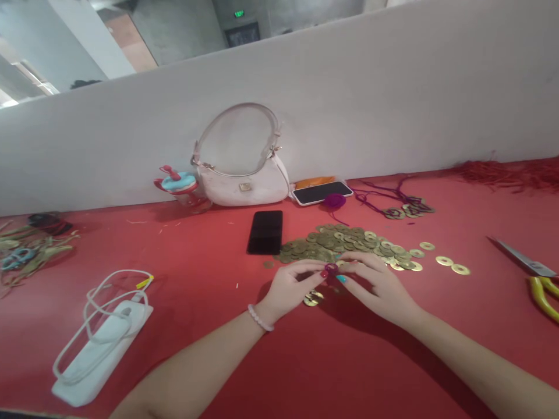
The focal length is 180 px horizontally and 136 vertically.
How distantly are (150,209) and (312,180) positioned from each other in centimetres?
57.6

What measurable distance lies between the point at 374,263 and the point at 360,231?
0.154 m

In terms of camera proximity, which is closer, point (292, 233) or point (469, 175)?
point (292, 233)

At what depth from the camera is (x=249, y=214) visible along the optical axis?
1.657 ft

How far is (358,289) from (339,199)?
10.65 inches

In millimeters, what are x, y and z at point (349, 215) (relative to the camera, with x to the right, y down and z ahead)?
(169, 19, 470)

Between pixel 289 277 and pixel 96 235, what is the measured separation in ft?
2.128

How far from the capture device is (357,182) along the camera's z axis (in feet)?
1.865

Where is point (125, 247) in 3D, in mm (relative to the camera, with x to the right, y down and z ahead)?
(-431, 142, 467)

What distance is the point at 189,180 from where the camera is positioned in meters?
0.456

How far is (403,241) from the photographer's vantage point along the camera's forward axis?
0.399 meters

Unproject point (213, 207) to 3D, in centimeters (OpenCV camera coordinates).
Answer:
(-21.0, -0.9, 55.7)

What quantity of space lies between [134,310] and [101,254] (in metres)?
0.286

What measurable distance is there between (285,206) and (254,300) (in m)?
0.298

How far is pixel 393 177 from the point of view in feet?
1.854

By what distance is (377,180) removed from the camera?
56.3 centimetres

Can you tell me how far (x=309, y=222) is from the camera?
1.507ft

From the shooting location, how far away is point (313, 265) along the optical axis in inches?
11.73

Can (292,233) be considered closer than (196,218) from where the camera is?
Yes

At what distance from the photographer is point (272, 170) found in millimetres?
442
